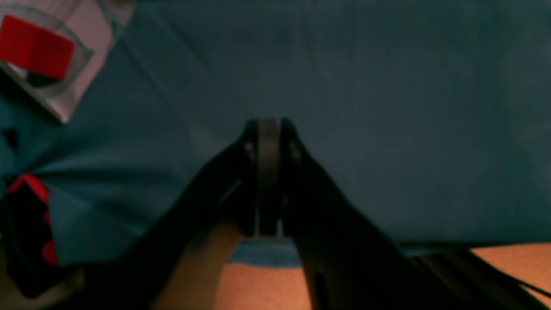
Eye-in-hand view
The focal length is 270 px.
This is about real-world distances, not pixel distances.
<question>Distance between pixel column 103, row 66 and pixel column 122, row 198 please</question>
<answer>That's roughly 0.097 m.</answer>
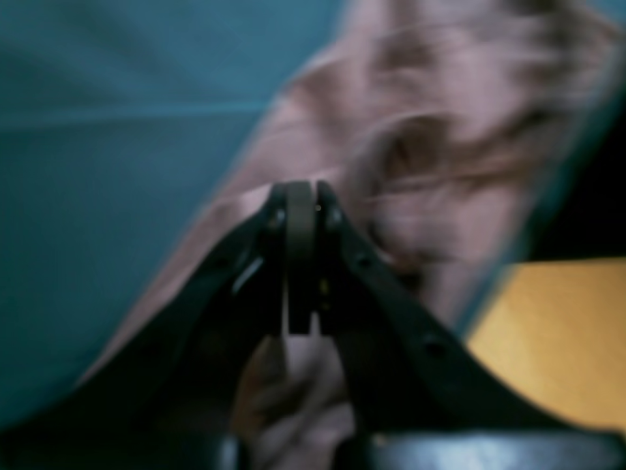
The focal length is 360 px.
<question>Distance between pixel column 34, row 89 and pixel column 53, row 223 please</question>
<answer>That's roughly 0.070 m.</answer>
